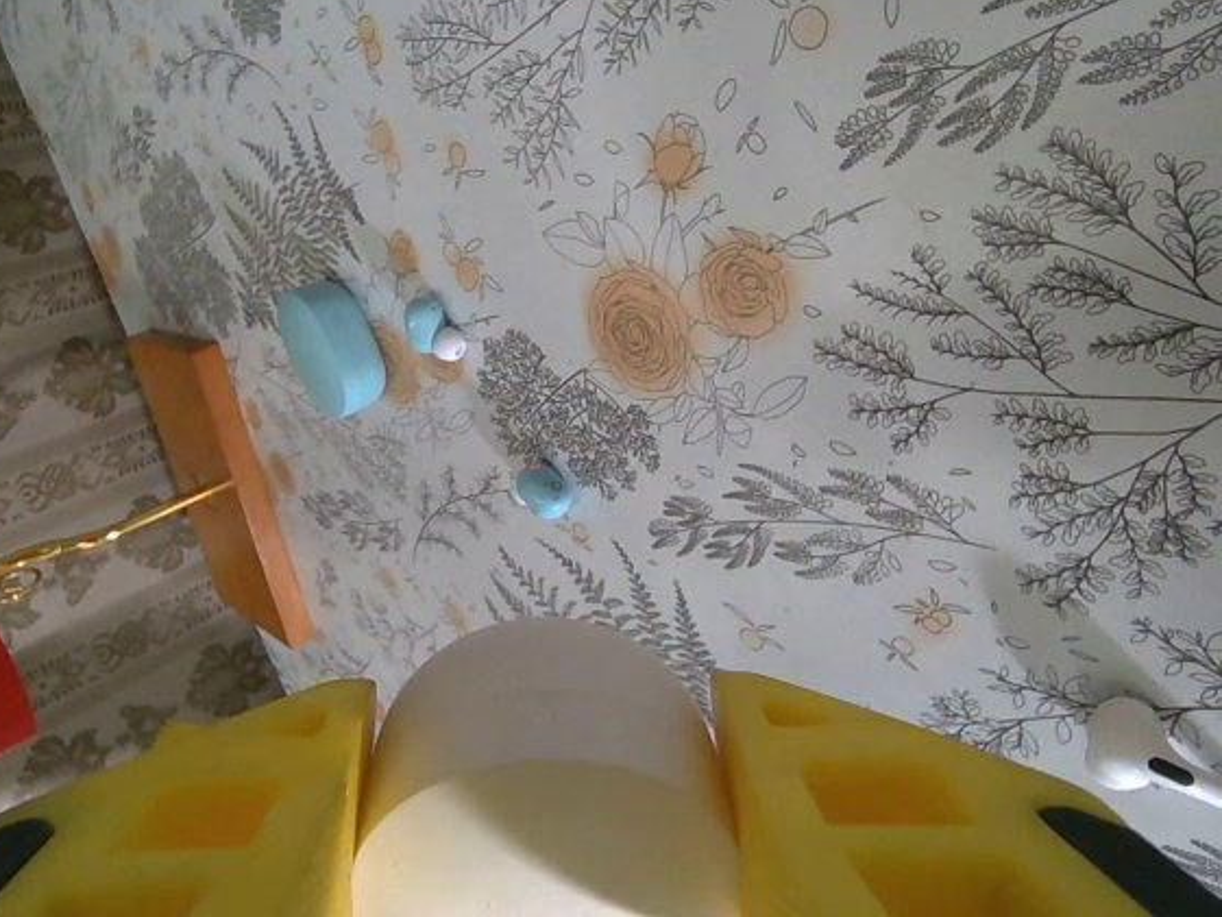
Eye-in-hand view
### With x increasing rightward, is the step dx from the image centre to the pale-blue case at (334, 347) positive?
No.

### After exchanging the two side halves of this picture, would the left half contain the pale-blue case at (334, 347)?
No.

